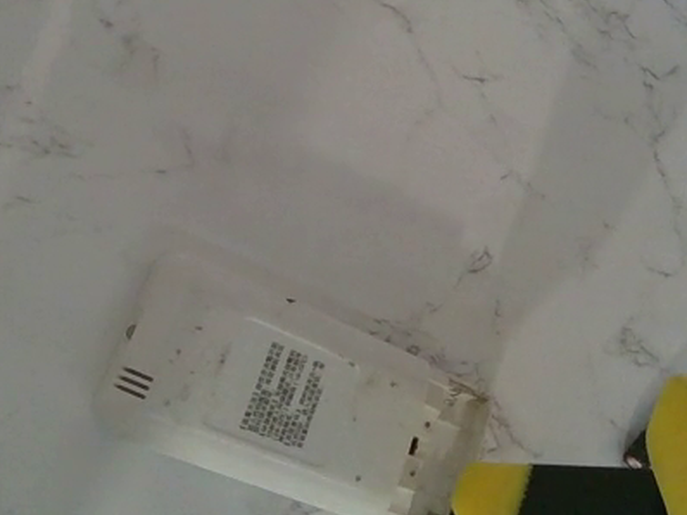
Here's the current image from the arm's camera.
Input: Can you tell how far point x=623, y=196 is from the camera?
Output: 0.303 meters or so.
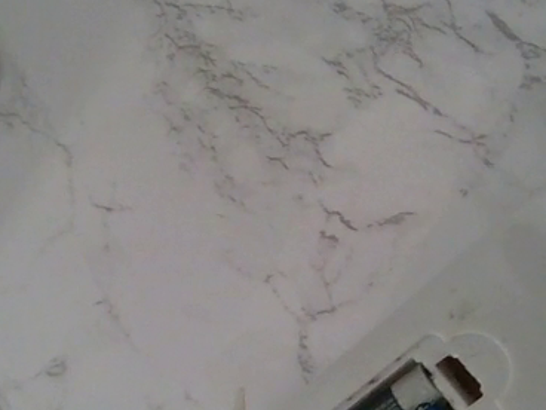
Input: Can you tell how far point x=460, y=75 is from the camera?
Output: 0.176 meters or so.
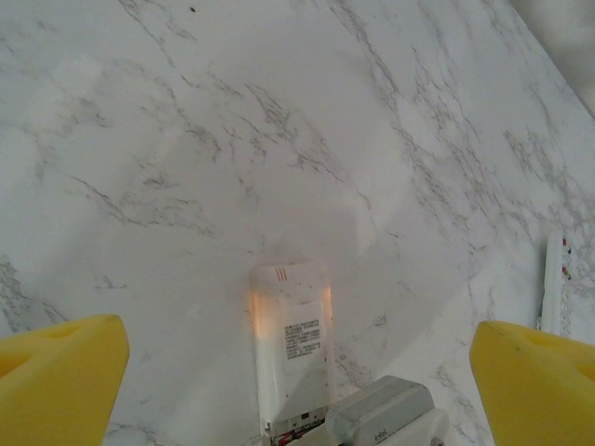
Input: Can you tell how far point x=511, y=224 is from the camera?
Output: 0.405 meters or so.
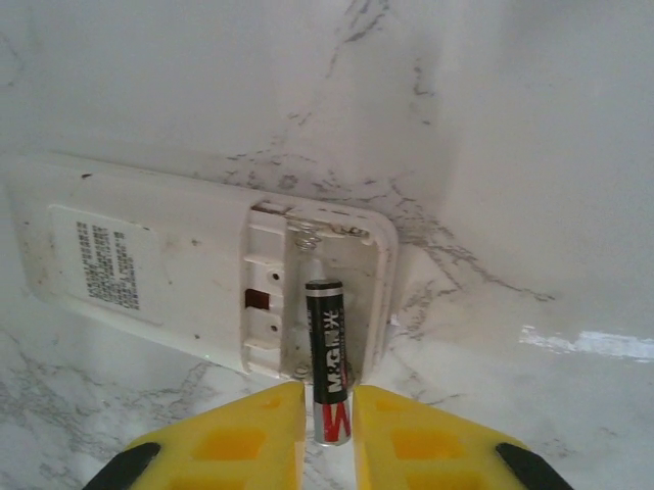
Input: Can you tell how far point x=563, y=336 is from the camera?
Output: 0.096 meters or so.
